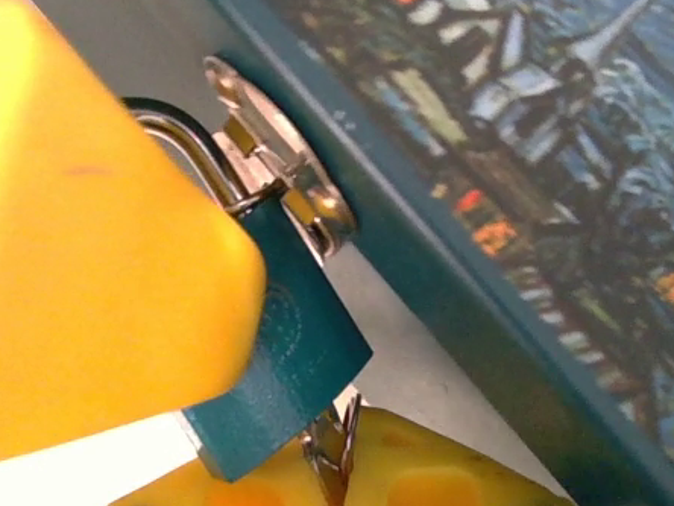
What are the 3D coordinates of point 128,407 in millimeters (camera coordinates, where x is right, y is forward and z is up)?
(-17, 49, -12)

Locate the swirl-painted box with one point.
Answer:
(582, 75)

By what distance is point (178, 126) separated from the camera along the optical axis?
0.070 meters

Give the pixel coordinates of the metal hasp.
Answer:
[270,143]

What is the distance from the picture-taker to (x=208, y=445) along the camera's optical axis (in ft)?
0.225

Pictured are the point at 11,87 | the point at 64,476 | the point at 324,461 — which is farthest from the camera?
the point at 64,476

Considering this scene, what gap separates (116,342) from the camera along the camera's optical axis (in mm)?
47

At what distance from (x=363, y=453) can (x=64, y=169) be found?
5.2 cm

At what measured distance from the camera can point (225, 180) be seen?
0.230ft

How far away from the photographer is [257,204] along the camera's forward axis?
69 millimetres

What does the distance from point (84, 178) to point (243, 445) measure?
0.037 m

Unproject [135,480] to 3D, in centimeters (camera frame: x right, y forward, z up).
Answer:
(-4.8, 14.6, -5.4)

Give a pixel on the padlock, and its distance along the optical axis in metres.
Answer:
(286, 356), 0.070 metres

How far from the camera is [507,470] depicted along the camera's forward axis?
7.3 centimetres

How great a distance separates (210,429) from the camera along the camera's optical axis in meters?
0.068

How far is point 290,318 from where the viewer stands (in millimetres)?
71

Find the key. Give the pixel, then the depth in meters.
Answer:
(336, 436), 0.080 meters

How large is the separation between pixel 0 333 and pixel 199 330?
19 mm

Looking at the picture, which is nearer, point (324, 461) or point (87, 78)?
point (87, 78)
